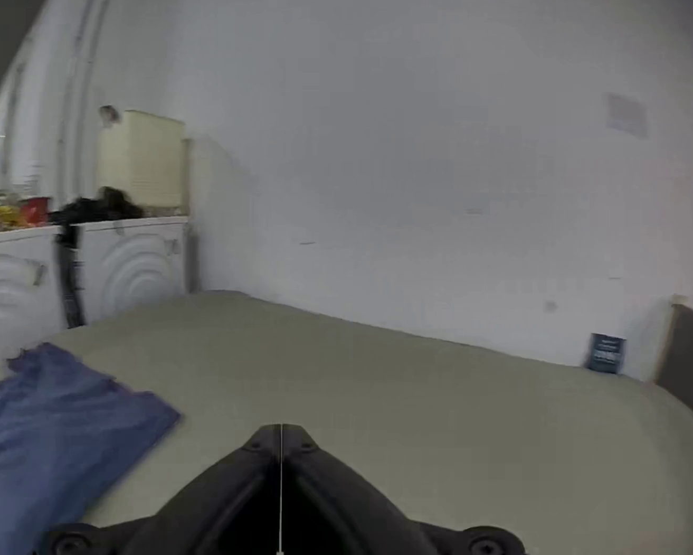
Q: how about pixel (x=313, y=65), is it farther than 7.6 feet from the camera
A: nope
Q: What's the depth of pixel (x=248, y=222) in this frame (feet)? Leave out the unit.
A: 4.3
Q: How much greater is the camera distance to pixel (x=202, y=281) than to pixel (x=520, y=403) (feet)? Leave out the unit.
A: 2.6
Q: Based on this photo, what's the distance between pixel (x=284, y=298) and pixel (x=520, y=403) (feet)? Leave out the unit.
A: 3.3
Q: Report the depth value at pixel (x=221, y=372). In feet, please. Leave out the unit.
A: 2.1
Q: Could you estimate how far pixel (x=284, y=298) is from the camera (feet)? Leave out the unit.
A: 4.3
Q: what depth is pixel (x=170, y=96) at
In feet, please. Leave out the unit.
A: 4.4
